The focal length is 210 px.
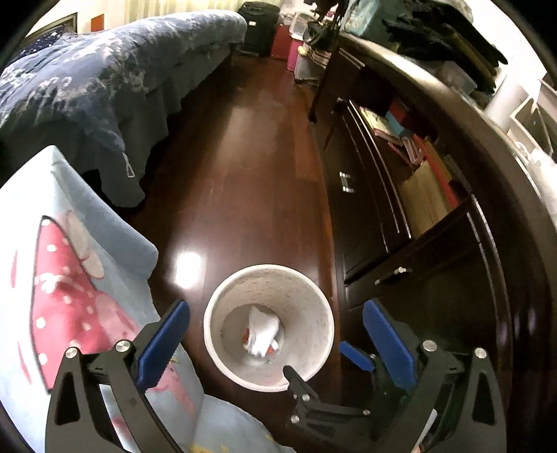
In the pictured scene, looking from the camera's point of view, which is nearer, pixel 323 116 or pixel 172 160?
pixel 172 160

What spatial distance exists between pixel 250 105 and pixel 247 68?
33.98 inches

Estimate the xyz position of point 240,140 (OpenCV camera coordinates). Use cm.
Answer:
(-16.1, -45.9, 91.3)

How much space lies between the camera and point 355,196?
59.2 centimetres

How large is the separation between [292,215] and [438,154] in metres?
0.528

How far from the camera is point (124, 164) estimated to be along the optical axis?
1.192 feet

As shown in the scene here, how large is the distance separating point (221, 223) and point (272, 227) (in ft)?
0.559

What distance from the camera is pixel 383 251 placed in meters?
0.436

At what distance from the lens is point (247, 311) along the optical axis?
0.526 m

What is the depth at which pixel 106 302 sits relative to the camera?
14.1 centimetres

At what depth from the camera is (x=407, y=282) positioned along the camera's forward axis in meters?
0.346

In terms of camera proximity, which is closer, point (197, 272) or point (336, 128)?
point (197, 272)

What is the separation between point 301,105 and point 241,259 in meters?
1.167

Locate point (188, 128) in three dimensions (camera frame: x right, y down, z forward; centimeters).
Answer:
(-42.2, -54.0, 88.5)

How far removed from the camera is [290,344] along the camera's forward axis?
482mm

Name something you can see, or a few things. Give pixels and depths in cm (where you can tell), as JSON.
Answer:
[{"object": "dark cabinet", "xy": [400, 208], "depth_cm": 39.3}, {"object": "red wrapper", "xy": [245, 336], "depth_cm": 48.6}, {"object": "light-blue blanket", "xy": [70, 278]}, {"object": "crumpled white paper", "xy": [263, 327], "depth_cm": 50.3}, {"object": "white bin", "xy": [301, 296], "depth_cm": 41.3}, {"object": "dark blue cover", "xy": [87, 80]}]

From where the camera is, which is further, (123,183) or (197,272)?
(197,272)

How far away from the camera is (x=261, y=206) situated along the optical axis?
2.475 ft
